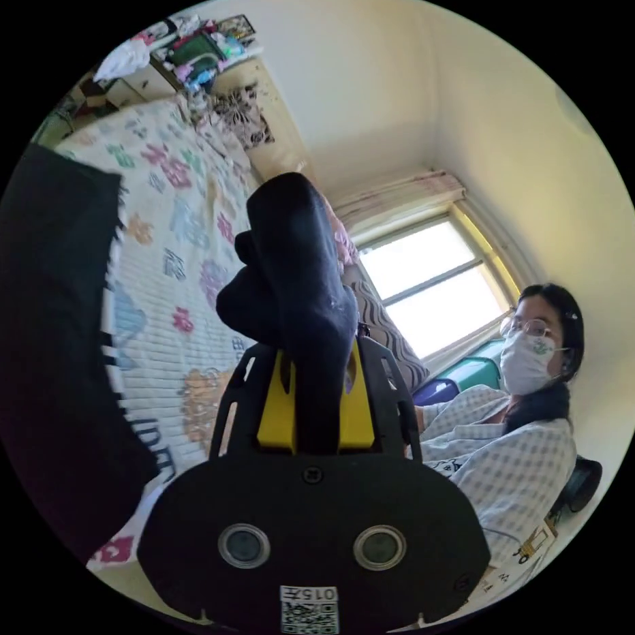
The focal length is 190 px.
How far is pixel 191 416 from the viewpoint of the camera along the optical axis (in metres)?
0.206

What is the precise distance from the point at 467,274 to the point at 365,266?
112.8cm

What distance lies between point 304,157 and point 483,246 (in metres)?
2.089

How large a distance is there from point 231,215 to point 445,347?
1821mm

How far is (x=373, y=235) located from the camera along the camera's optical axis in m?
1.892

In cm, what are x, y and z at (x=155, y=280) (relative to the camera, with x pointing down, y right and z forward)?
(-6.1, -25.6, 23.6)

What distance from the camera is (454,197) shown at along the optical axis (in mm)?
1645

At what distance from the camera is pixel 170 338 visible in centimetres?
23.2

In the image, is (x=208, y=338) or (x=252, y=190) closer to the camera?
(x=208, y=338)

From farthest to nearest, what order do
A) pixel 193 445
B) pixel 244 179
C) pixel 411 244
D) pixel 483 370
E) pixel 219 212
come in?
pixel 411 244
pixel 244 179
pixel 483 370
pixel 219 212
pixel 193 445

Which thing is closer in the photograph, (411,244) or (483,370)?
(483,370)

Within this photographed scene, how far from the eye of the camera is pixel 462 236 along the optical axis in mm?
1732

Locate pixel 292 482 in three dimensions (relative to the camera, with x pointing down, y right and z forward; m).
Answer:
(0.046, -0.007, 0.042)

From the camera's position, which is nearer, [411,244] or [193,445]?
[193,445]

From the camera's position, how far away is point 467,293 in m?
1.599

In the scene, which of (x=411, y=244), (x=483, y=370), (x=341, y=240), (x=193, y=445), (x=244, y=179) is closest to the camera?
(x=193, y=445)

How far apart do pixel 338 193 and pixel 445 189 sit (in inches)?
49.63

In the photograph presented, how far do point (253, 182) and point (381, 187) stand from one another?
56.54 inches

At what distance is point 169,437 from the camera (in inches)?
6.13

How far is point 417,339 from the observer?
1.628 m

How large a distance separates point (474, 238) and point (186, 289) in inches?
101.29

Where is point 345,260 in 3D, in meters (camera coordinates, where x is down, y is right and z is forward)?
(-0.470, 0.233, 1.534)

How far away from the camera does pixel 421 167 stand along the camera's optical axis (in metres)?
1.814
